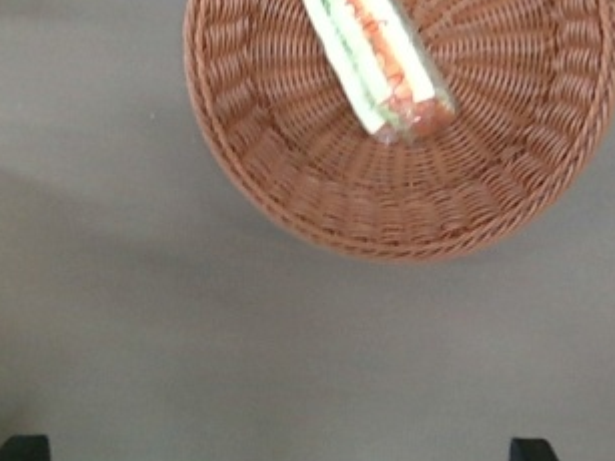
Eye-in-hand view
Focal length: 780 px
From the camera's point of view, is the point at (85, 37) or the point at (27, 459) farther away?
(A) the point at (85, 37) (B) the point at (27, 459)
A
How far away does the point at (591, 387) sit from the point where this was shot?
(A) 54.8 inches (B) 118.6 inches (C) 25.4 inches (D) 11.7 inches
C
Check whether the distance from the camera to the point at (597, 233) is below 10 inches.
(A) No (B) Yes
A
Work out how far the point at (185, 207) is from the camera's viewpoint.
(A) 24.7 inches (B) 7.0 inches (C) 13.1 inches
A
